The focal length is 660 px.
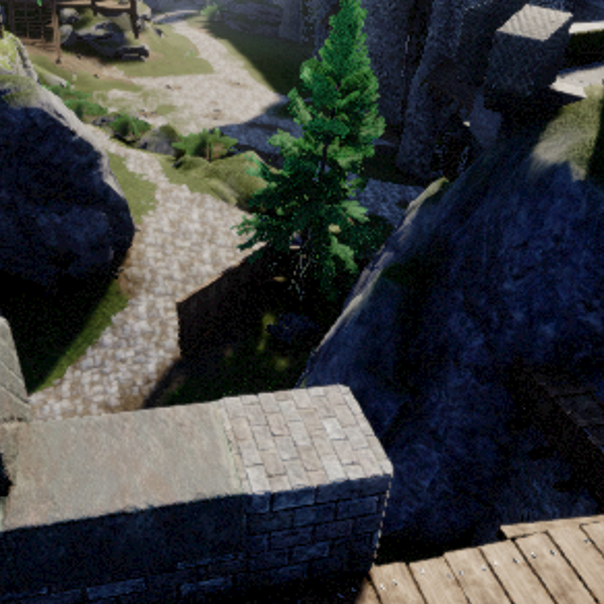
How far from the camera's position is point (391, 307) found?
58.9ft

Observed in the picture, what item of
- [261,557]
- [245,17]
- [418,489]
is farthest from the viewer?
[245,17]

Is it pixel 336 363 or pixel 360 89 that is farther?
pixel 360 89

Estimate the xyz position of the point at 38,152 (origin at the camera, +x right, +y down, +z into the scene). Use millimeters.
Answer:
(-7772, -4169, 21225)

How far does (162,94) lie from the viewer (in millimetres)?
53149

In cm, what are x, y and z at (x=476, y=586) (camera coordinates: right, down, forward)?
(129, 209, 451)

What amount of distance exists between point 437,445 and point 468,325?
3.11 m

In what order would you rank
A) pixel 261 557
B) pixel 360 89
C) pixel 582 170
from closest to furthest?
pixel 261 557 → pixel 582 170 → pixel 360 89

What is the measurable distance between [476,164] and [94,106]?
27.2 metres

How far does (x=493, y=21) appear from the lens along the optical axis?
66.2ft

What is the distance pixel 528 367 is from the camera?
47.4 feet

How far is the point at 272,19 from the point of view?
80368 mm

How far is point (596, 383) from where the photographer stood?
14.2m

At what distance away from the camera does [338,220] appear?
22768mm

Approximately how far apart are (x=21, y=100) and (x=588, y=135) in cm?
1521

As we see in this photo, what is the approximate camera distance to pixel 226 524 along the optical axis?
3939 millimetres

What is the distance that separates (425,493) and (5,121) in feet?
51.0

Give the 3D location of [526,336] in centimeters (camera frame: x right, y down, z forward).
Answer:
(513, 87, 1502)

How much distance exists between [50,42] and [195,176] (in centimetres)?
3012

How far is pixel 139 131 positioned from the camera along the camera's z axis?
38.6 meters

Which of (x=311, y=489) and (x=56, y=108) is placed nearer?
(x=311, y=489)

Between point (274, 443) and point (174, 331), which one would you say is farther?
point (174, 331)

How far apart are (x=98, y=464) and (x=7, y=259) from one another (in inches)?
815
